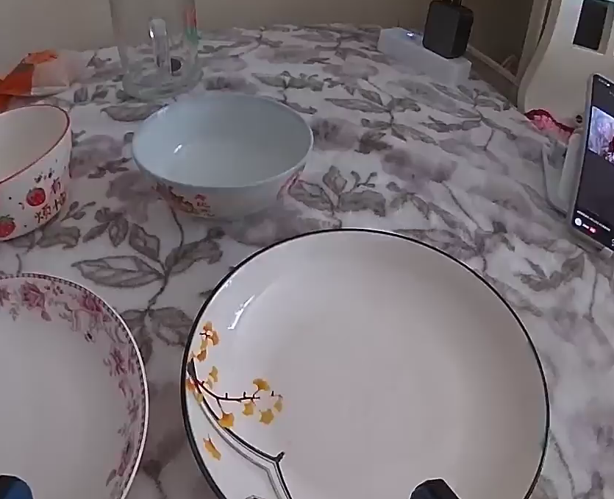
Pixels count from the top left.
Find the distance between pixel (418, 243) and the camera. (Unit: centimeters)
The depth is 26.1 centimeters.
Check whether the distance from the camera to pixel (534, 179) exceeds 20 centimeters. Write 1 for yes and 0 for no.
1
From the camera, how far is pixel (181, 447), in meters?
It's about 0.190 meters away.
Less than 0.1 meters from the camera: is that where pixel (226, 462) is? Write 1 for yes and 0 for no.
0
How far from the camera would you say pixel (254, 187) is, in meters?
It's about 0.245 meters away.
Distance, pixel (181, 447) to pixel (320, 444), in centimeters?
Close to 6.6 centimeters.
